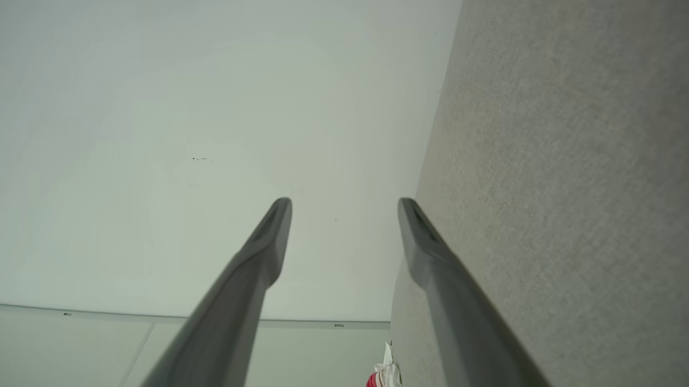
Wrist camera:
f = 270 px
what depth is pixel <276, 362> at
A rough figure will do. -> 1.03 meters.
What's the depth to pixel <80, 39>? A rough figure will do. -> 0.50 meters.
Which is at a greater distance from the camera, pixel <345, 329> or pixel <427, 123>? -> Pixel <345, 329>.
